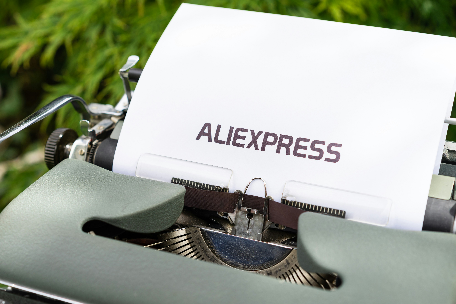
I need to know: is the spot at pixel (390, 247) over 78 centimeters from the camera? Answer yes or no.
no

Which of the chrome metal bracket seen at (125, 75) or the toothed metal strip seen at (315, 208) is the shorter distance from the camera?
the toothed metal strip

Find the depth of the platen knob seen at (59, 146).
43.4 centimeters

